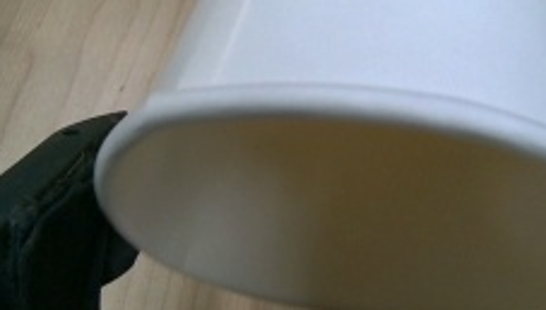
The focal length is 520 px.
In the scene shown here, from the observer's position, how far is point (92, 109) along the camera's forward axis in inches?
7.38

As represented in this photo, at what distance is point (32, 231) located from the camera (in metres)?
0.07

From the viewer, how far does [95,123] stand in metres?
0.09

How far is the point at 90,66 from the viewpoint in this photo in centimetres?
19.4

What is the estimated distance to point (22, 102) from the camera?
184 millimetres

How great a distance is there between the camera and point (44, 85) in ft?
0.62

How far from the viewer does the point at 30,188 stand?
0.226 ft

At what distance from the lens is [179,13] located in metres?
0.21

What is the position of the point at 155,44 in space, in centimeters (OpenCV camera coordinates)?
(-4.5, -4.3, 20.3)

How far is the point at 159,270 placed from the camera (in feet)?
0.55

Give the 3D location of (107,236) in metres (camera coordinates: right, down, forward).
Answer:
(-0.024, 0.012, 0.080)

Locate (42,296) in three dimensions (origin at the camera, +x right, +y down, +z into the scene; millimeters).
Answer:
(-28, 17, 67)

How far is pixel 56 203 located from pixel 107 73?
134 mm
